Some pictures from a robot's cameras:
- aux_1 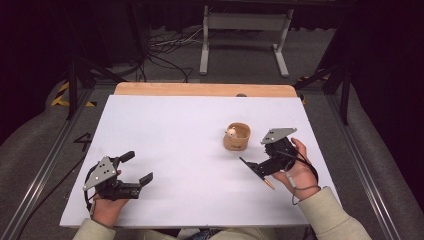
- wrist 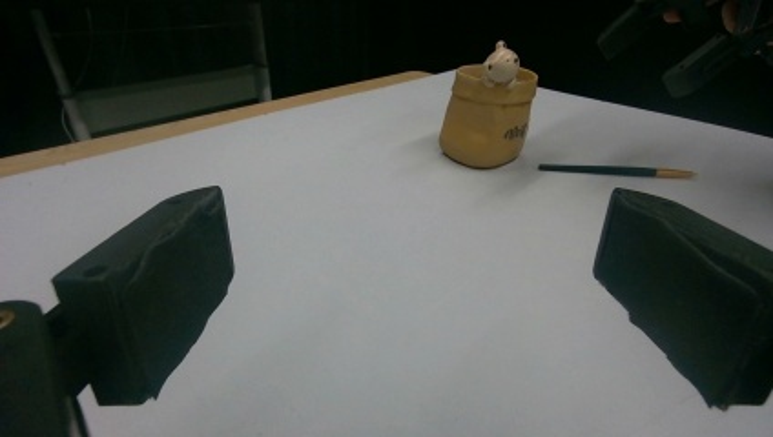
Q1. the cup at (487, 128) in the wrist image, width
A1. Approximately 0.072 m.

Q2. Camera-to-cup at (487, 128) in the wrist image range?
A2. Approximately 0.349 m.

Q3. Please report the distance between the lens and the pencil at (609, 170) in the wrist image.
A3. Approximately 0.374 m.

